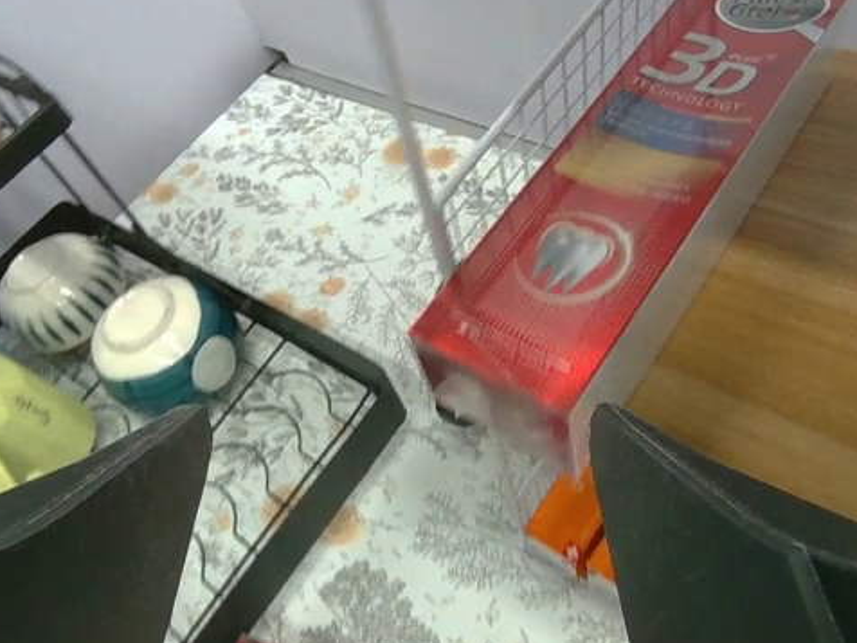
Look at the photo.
Would the tool's pointing direction hit within 2.6 cm of the red carton at (553, 317)? True or false?
False

What's the approach-axis offset to the red carton at (553, 317) from the fingertips?
Roughly 5.0 cm

